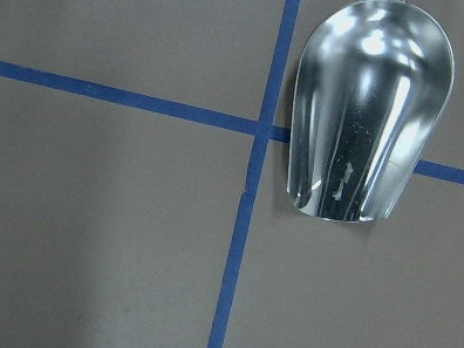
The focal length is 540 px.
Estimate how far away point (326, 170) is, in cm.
35.0
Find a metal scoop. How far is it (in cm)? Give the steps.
Pixel: (376, 62)
Endpoints: (333, 15), (452, 68)
Span in pixels = sqrt((452 - 333)^2 + (68 - 15)^2) = 130 px
True span ≈ 7.9 cm
Depth = focal length * true span / span in pixels = 540 * 7.9 / 130 = 32.8 cm
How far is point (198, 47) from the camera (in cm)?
37.3
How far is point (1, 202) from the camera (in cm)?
36.2
